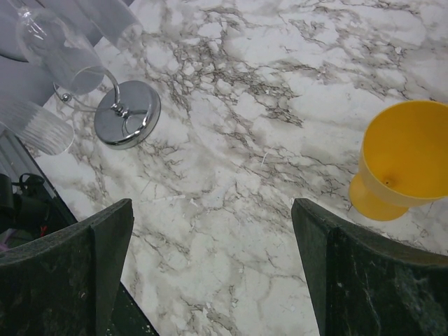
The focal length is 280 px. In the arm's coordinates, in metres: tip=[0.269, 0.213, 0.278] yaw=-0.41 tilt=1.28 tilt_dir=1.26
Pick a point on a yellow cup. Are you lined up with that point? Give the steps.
Yellow cup: pixel (402, 129)
Spot straight below the gripper: (280, 248)
Offset right in the image ≈ 0.136 m
Offset up in the image ≈ 0.082 m
Image right, in the arm's axes = (cos(yaw), sin(yaw)) = (cos(-0.41), sin(-0.41)) = (0.917, -0.399)
Image up, in the arm's axes = (-sin(yaw), cos(yaw)) = (0.399, 0.917)
Move = offset right × image right + offset up × image up = 0.136 × (0.917, -0.399) + 0.082 × (0.399, 0.917) = (0.157, 0.021) m
Goal = tip + move = (0.269, 0.213) + (0.157, 0.021) = (0.426, 0.234) m
Distance to move = √(0.157² + 0.021²) = 0.158 m
Lined up (within 0.02 m)? 0.158 ≥ 0.02, so no
